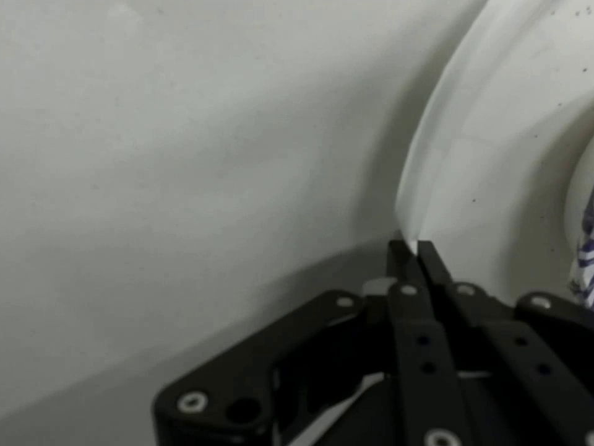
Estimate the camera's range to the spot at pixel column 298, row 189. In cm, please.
Roughly 15.8 cm from the viewpoint.
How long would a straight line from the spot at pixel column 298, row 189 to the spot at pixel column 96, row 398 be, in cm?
Best guess: 11.1 cm.
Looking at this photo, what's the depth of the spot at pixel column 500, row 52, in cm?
Maybe 14.7 cm.
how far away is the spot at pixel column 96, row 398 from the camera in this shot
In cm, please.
17.8 cm.
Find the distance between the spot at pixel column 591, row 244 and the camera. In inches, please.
That's 6.0 in.
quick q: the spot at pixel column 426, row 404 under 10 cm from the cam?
Yes.
